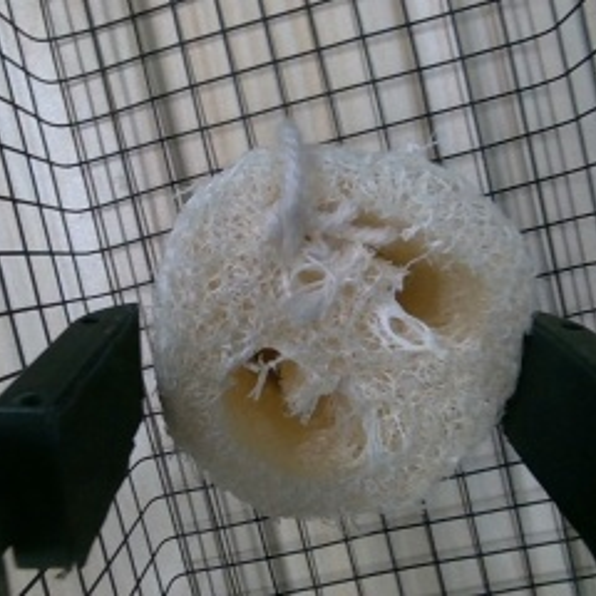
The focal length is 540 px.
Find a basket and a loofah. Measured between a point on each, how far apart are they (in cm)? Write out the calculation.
Basket: pixel (38, 117), depth ≈ 16.3 cm
Loofah: pixel (343, 286), depth ≈ 6.8 cm
Offset across the image ≈ 9.5 cm
Depth offset = 16.3 − 6.8 = 9.5 cm
Distance = √(offset across the image² + depth offset²) = √(9.5² + 9.5²) = 13.4 cm
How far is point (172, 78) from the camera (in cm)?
16.1
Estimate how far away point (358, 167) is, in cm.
6.5
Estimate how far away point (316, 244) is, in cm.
6.7
